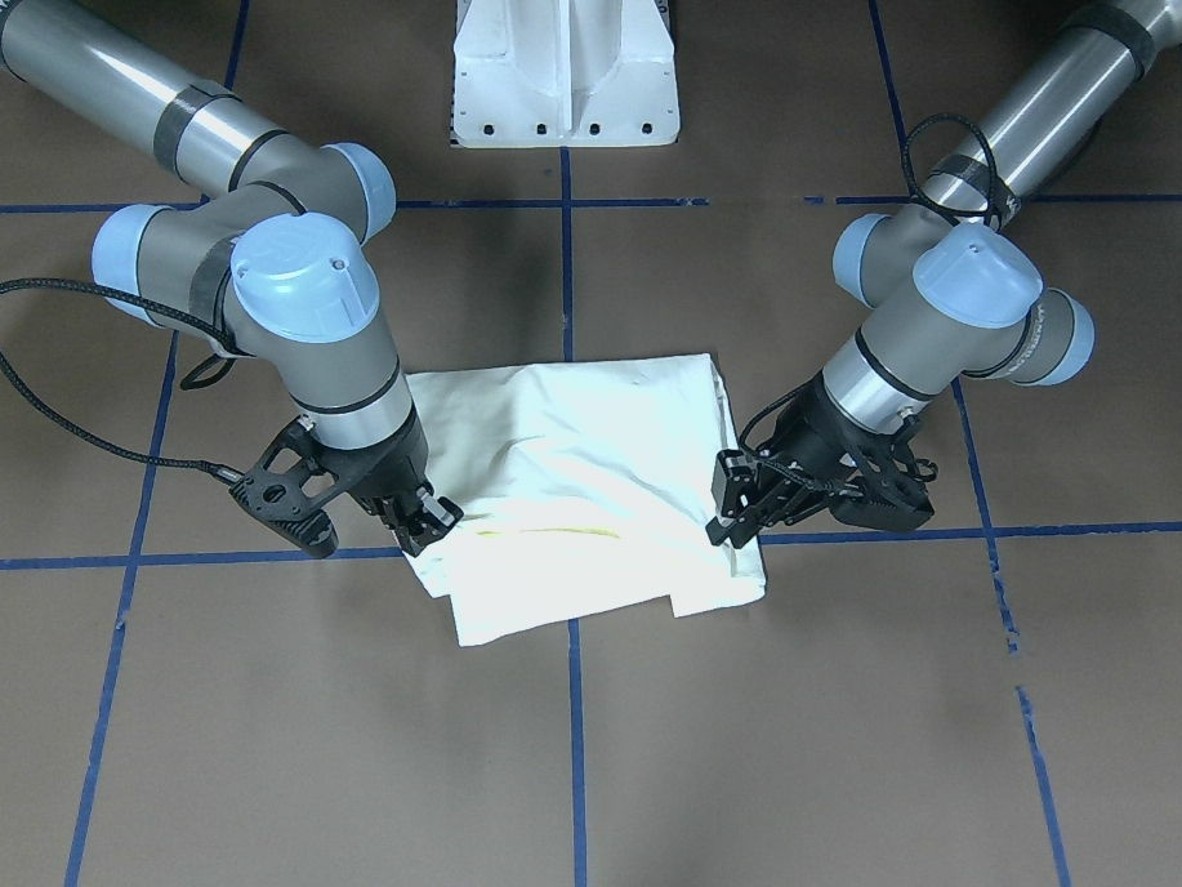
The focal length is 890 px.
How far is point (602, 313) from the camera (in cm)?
94.4
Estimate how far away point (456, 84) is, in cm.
105.2
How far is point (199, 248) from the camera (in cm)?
55.1
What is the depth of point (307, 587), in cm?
80.9
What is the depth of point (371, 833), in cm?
72.7
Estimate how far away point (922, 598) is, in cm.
82.3
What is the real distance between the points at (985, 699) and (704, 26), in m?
0.849
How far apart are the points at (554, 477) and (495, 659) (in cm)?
17.2
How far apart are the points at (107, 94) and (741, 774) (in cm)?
73.0
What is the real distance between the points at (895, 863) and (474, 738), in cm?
36.3
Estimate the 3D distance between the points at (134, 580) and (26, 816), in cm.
20.0
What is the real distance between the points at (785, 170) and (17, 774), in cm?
94.4
